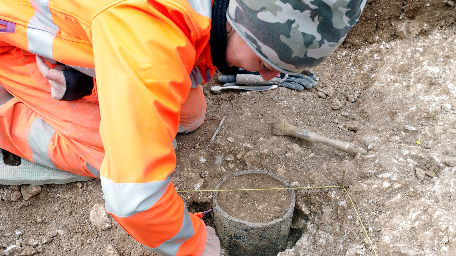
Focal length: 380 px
depth at the white stone in soil at pixel (99, 217) = 84.4 cm
the yellow string line at pixel (262, 188) z distance from camera = 77.5 cm
the grey work glove at pixel (298, 81) depth value = 122.4 cm
camera-to-paintbrush distance = 94.3 cm
range to the surface at (338, 149) = 92.3 cm
depth to the surface at (72, 164) = 81.6 cm
